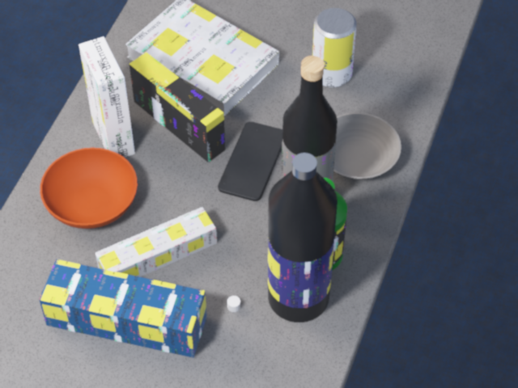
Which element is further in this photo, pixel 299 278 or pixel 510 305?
pixel 510 305

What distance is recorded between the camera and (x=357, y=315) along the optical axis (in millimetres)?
1700

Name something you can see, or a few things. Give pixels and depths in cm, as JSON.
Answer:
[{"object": "box", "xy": [178, 107], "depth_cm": 182.3}, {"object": "bottle", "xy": [301, 242], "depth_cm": 153.1}]

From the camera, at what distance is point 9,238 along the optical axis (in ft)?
5.839

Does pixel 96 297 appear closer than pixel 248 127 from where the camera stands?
Yes

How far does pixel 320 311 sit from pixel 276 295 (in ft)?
0.246

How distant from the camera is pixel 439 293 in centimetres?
254.2

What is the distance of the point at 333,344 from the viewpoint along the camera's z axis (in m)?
1.673

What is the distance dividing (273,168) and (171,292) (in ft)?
1.003

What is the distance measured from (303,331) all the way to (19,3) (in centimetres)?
167.0

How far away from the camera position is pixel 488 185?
271.0cm

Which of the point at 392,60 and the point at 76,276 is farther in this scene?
the point at 392,60

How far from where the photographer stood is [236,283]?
1.733m

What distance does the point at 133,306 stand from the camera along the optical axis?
1.628m

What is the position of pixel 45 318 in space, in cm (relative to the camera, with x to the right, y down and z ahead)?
(-29.7, 17.3, 167.3)

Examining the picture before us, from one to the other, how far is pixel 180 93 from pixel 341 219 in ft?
1.127

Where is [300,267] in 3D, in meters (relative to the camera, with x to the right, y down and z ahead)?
(0.055, 0.096, 1.578)

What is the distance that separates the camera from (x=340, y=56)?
1892mm
